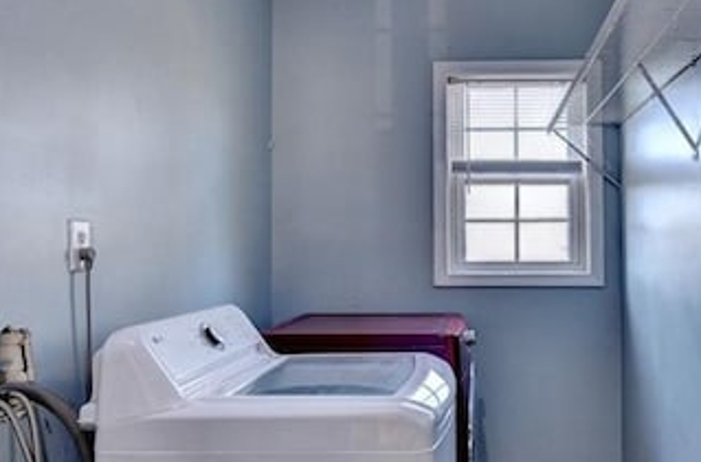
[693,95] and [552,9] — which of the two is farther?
[552,9]

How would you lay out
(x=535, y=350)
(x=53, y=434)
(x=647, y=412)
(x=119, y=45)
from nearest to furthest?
(x=53, y=434) → (x=119, y=45) → (x=647, y=412) → (x=535, y=350)

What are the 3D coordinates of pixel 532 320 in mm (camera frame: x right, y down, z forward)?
(799, 389, 2579)

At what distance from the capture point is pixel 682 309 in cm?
167

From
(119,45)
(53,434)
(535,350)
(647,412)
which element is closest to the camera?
(53,434)

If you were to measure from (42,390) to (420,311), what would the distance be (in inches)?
64.3

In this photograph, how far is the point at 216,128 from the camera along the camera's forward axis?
7.59 ft

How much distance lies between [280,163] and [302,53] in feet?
1.61

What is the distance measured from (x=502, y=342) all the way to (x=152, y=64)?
5.49ft

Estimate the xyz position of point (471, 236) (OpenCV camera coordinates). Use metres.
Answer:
(0.55, 0.02, 2.70)

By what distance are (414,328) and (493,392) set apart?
771 millimetres

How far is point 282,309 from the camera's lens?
2805mm

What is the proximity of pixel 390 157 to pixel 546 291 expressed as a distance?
35.6 inches

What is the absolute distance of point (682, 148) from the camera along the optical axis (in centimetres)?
168

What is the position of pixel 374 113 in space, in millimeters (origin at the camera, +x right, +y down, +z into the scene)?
(126, -516, 2765)

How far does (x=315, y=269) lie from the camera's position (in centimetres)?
279

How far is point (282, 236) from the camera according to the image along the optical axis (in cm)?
283

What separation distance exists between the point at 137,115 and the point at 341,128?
3.65ft

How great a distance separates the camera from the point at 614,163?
2.52 metres

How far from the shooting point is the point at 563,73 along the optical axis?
8.43ft

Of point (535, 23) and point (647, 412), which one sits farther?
point (535, 23)

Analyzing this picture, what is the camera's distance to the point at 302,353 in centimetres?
198
